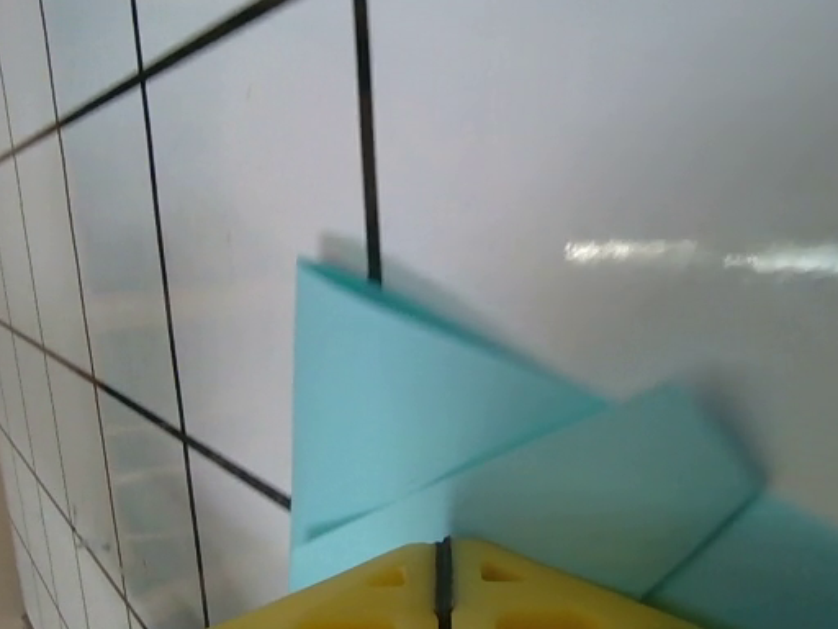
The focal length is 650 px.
The teal paper at <815, 613> lies roughly 48 mm from the fingertips.
